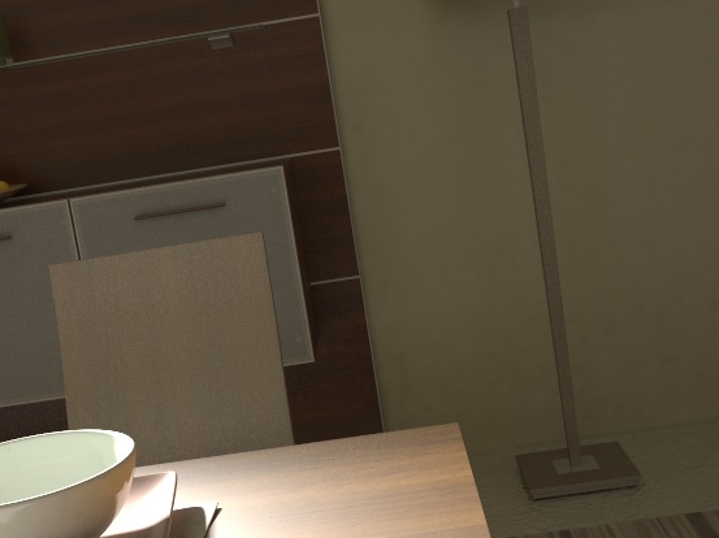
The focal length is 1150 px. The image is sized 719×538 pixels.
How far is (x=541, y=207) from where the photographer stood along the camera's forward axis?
10.7ft

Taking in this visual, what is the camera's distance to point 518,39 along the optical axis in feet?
10.5

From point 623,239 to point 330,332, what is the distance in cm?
96

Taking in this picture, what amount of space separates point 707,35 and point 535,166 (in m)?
0.75

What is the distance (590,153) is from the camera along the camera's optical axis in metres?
3.58

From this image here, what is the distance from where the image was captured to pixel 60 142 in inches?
139

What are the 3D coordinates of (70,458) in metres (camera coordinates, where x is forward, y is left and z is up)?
(1.26, 0.32, -0.21)

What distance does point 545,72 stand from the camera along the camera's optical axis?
3.54 metres

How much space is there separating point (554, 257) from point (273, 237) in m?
0.80

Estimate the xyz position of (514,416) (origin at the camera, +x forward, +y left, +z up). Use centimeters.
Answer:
(371, -49, -47)

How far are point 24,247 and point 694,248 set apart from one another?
203cm

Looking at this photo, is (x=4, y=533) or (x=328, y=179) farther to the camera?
(x=328, y=179)

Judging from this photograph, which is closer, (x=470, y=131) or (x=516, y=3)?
(x=516, y=3)

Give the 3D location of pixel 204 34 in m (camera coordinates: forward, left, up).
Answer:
(3.23, 0.44, 0.66)

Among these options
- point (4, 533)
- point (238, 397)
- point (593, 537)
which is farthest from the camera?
point (593, 537)

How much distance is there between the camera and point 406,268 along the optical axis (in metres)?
3.64

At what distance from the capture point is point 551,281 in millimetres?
3309

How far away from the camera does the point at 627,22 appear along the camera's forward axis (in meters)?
3.52

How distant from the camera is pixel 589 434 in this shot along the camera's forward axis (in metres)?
3.72

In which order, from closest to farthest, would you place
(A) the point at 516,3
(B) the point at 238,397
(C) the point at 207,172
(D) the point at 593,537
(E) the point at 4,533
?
(E) the point at 4,533
(B) the point at 238,397
(D) the point at 593,537
(A) the point at 516,3
(C) the point at 207,172

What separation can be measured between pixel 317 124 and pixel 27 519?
101 inches

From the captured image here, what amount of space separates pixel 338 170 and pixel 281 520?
7.87ft
